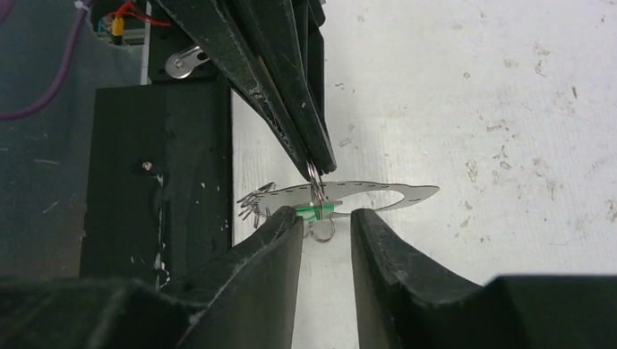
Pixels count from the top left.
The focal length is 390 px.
What's the depth to point (63, 37)?
Answer: 0.429m
Which one is closer to the lens, point (340, 81) or point (292, 106), in this image?
Answer: Point (292, 106)
So how far away from us is point (332, 116) in this picture?
Answer: 0.384m
